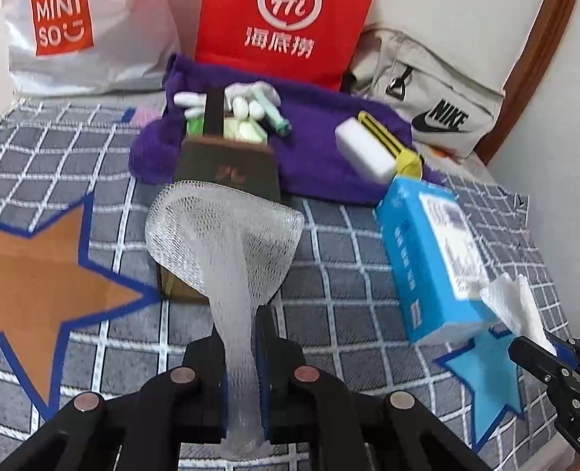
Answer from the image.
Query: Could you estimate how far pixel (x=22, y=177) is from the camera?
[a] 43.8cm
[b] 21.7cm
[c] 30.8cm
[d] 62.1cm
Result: [b] 21.7cm
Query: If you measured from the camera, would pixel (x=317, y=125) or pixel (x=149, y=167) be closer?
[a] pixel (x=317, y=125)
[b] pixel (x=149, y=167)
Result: [b] pixel (x=149, y=167)
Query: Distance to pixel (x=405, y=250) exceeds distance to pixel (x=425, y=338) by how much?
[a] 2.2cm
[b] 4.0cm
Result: [b] 4.0cm
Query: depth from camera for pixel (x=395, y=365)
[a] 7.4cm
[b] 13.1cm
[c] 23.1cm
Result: [c] 23.1cm
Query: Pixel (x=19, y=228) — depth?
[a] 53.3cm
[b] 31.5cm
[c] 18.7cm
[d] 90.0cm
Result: [c] 18.7cm
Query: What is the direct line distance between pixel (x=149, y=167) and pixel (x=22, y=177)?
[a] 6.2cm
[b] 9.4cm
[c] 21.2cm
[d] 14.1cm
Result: [d] 14.1cm
